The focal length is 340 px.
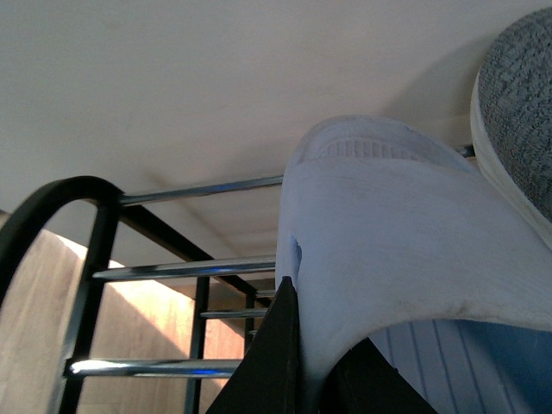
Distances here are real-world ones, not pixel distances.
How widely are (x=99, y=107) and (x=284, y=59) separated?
12.6 cm

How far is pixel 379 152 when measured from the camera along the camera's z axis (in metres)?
0.163

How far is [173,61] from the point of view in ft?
0.624

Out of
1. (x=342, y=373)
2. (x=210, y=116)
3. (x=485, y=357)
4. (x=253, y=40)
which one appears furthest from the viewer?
(x=210, y=116)

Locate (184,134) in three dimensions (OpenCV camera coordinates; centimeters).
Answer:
(-6.6, -5.5, 24.6)

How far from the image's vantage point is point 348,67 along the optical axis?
19.3cm

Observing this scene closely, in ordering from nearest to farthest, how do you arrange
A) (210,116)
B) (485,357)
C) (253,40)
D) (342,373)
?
(342,373) → (485,357) → (253,40) → (210,116)

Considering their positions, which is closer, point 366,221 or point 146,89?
point 366,221

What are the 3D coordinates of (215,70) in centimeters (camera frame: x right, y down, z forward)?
(-3.5, -8.0, 19.5)

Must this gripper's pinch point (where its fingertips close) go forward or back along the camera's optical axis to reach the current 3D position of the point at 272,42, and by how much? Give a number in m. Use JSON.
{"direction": "forward", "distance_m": 0.079}

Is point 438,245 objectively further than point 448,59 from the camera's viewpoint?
No

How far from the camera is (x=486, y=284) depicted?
0.227 ft

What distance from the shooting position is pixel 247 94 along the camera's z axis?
0.211 meters

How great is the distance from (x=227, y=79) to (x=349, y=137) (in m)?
0.084

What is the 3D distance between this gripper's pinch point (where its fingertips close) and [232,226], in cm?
31.0

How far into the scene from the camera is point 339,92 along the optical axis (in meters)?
0.209

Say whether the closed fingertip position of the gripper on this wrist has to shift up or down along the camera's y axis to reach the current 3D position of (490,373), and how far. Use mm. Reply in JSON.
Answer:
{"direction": "down", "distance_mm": 39}

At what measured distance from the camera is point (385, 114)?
225 millimetres

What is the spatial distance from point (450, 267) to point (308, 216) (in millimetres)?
38

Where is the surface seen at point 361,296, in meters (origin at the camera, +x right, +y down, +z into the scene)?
(0.017, 0.017, 0.068)

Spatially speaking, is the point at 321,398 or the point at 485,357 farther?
the point at 485,357

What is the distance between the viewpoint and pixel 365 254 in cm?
7.3

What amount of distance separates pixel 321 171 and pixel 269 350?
0.209 ft

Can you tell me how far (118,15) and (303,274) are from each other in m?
0.164

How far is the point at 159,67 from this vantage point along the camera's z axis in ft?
0.636

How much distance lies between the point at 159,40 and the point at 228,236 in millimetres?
279

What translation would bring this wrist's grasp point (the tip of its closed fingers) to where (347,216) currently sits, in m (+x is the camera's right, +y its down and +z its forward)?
(0.010, -0.021, -0.015)
